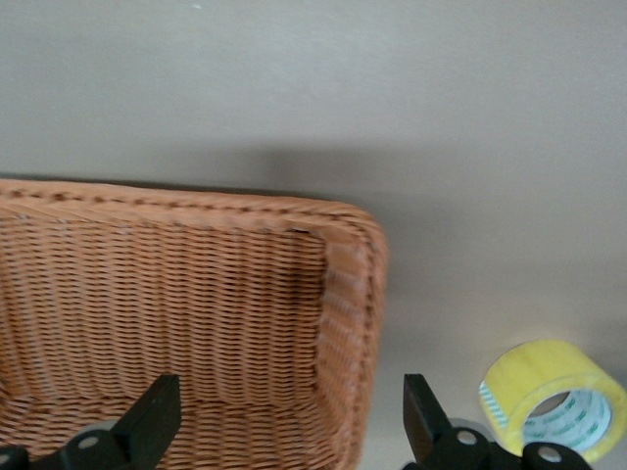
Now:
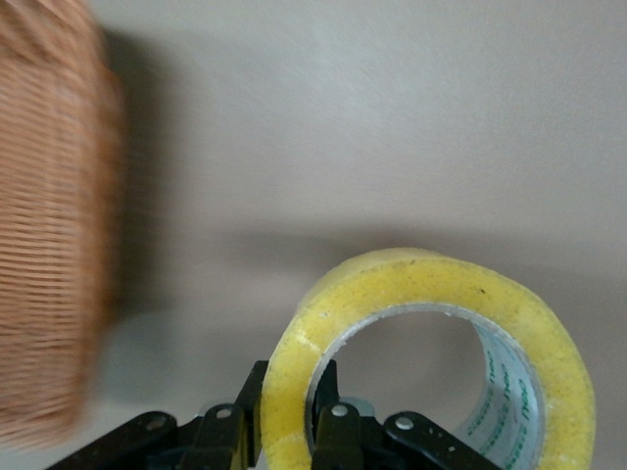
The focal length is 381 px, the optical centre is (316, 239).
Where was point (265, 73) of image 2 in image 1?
[436, 215]
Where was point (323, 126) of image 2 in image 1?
[476, 246]
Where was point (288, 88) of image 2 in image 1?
[453, 223]
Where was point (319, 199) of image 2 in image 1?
[471, 292]
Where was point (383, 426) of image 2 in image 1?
on the gripper
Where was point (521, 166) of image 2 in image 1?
[603, 258]
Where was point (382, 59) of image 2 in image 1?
[518, 200]
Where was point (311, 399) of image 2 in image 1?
moved
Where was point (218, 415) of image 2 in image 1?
on the gripper
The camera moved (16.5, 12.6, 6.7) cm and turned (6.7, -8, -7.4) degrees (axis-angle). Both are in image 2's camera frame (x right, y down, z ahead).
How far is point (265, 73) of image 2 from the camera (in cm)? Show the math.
Same point in image 1: (436, 215)
Lens distortion: small
Without the rotation = (436, 215) rotated by (-6.7, 8, 7.4) degrees = (497, 280)
Disparity in x = 497 - 265 = 232 px
Pixels from centre = 497 - 316 = 181 px
Depth = (focal length × move right - pixels from centre × move ahead) / disparity = (381 × 16.5 - 181 × 6.7) / 232 = (6286.5 - 1212.7) / 232 = 5073.8 / 232 = 21.9 cm
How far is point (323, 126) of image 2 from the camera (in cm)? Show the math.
Same point in image 1: (476, 246)
Lens distortion: small
Without the rotation = (476, 246) rotated by (-6.7, 8, 7.4) degrees = (540, 319)
Disparity in x = 540 - 323 = 217 px
Pixels from centre = 540 - 316 = 224 px
Depth = (focal length × move right - pixels from centre × move ahead) / disparity = (381 × 16.5 - 224 × 6.7) / 217 = (6286.5 - 1500.8) / 217 = 4785.7 / 217 = 22.1 cm
